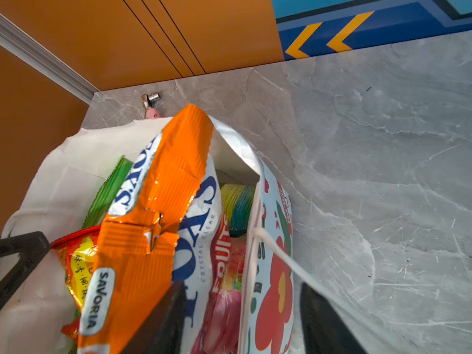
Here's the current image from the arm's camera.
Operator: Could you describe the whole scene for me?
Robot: An open white bag with a colourful pattern on its side is filled with brightly coloured packets, including a large orange one sticking out of the top. It rests on a grey, marble-veined surface, with orange-brown panels and a blue strip with yellow chevrons behind it. Dark gripper fingers show at the bottom and left edges.
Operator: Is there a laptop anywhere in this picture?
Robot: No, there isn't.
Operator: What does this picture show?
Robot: It shows an open bag full of colourful packets on a grey marble-patterned surface, seen from a camera next to a gripper.
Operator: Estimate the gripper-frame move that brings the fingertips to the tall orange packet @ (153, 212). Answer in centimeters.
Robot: 3.9 centimetres left, 2.1 centimetres up and 2.3 centimetres forward.
